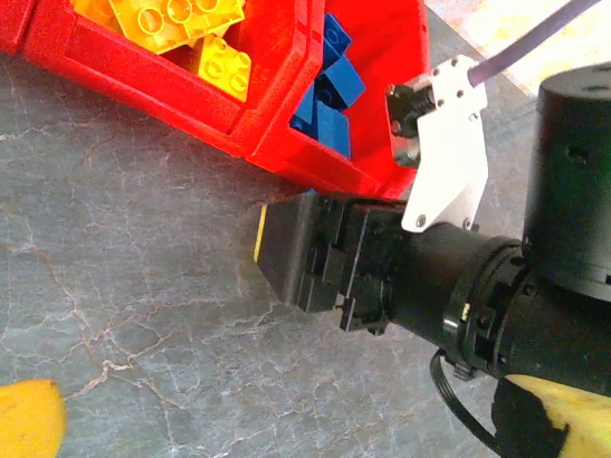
Q1. Depth to the yellow plastic lego brick near column 164, row 13, please.
A1. ~223 millimetres

Q2. What's the distance between the gripper's fingertips and the blue plastic brick near column 331, row 122?
A2. ~245 millimetres

Q3. Is the yellow plastic lego brick near column 164, row 13 leftward or rightward of the gripper?
A3. left

